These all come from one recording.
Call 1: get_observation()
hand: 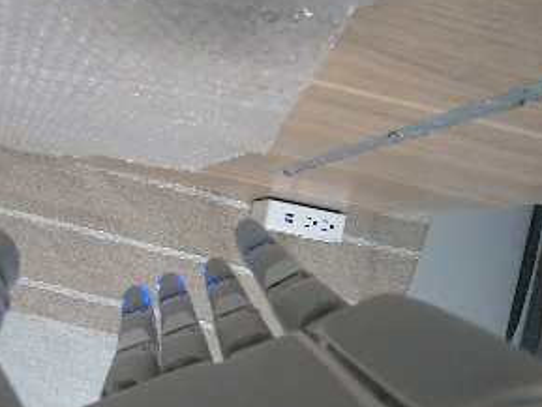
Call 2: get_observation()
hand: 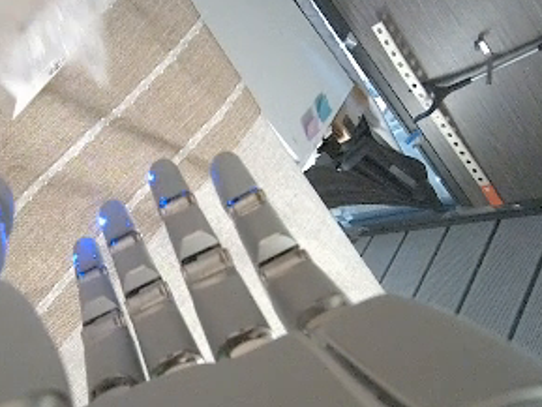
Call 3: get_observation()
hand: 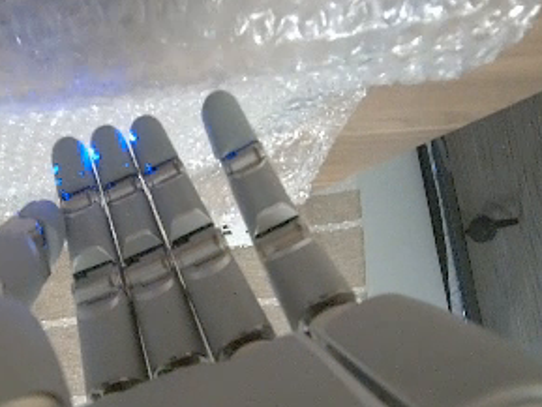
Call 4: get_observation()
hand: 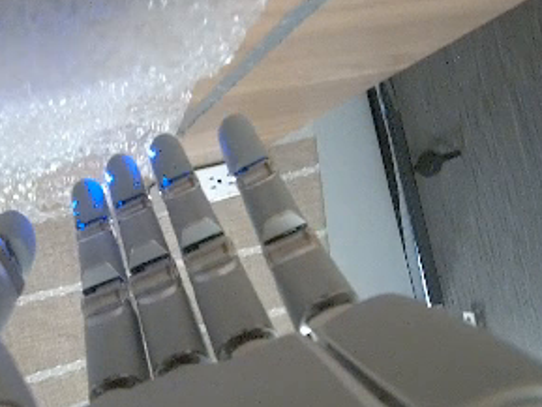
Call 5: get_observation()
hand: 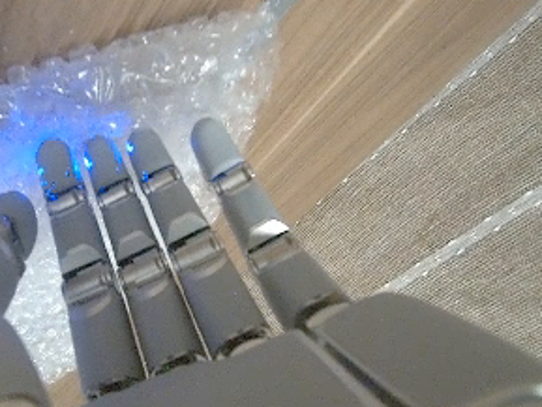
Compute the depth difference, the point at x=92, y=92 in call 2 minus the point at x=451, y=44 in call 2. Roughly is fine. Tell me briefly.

Close to -1075 mm.

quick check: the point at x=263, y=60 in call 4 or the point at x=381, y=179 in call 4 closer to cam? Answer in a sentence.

The point at x=263, y=60 in call 4 is the nearer one.

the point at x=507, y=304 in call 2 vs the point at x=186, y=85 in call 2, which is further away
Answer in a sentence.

The point at x=507, y=304 in call 2 lies farther out.

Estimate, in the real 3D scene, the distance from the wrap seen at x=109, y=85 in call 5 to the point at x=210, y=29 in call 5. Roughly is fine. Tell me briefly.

Around 42 mm.

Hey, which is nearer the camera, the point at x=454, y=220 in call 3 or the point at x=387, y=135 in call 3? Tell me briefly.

Going with the point at x=387, y=135 in call 3.

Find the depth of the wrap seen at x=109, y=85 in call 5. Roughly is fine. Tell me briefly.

Depth: 143 mm.

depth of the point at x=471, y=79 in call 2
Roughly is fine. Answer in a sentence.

Its depth is about 1680 mm.

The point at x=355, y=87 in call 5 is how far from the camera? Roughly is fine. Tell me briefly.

Estimated at 302 mm.

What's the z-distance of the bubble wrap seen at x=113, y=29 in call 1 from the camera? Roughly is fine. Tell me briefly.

Depth: 211 mm.

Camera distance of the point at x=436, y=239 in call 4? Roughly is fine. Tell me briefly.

Around 1854 mm.

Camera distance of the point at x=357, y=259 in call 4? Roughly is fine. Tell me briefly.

1714 mm from the camera.

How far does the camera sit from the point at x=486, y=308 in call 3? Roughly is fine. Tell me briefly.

Approximately 1765 mm.

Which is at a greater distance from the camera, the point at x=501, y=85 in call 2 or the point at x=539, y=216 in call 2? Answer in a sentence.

The point at x=539, y=216 in call 2 lies farther out.

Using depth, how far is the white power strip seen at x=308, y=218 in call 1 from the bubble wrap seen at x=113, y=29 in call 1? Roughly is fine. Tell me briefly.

Best guess: 569 mm.

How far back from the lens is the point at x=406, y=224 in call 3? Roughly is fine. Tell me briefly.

Maybe 1751 mm.

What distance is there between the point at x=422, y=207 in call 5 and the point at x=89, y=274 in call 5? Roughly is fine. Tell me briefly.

Approximately 374 mm.

